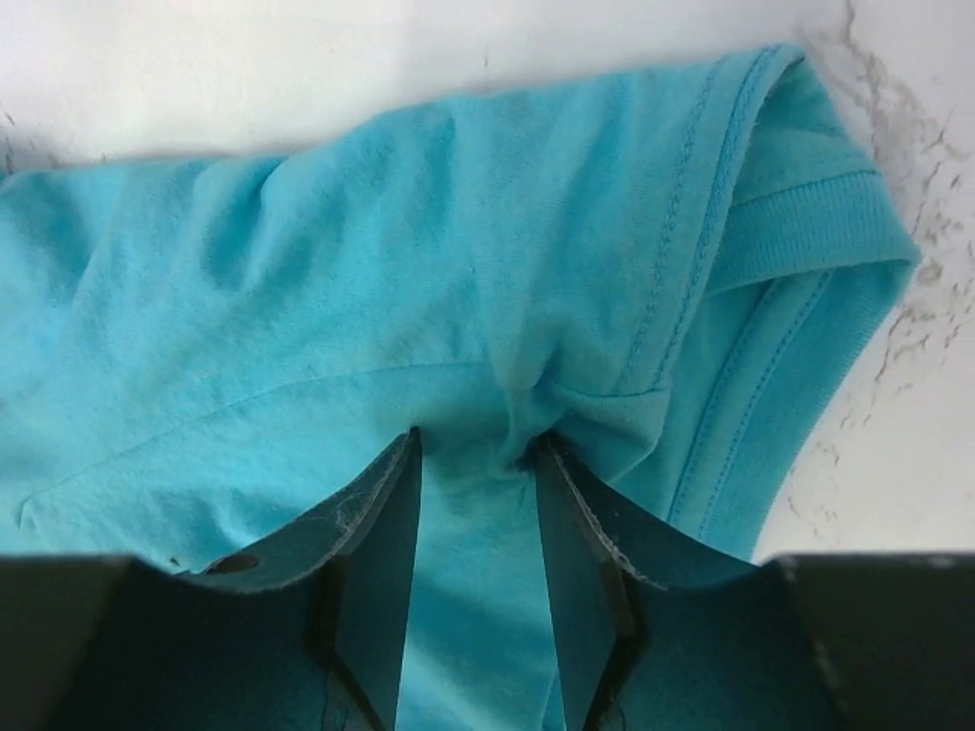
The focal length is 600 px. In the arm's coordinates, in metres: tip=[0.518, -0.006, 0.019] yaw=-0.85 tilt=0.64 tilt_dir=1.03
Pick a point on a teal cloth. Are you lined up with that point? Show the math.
Teal cloth: at (648, 262)
Where the gripper would land if it went straight down: (477, 450)
Error right in the picture ≈ 0.038 m
Error up in the picture ≈ 0.048 m
Picture right, in the arm's axes = (cos(yaw), sin(yaw)) = (cos(-0.85), sin(-0.85)) = (0.660, -0.751)
Picture up, in the arm's axes = (-sin(yaw), cos(yaw)) = (0.751, 0.660)
Move = error right * picture right + error up * picture up = 0.038 * (0.660, -0.751) + 0.048 * (0.751, 0.660) = (0.061, 0.003) m
New position = tip + move = (0.518, -0.006) + (0.061, 0.003) = (0.579, -0.003) m
Length of the move = sqrt(0.061^2 + 0.003^2) = 0.061 m
Lined up (within 0.02 m)? 0.061 >= 0.02, so no
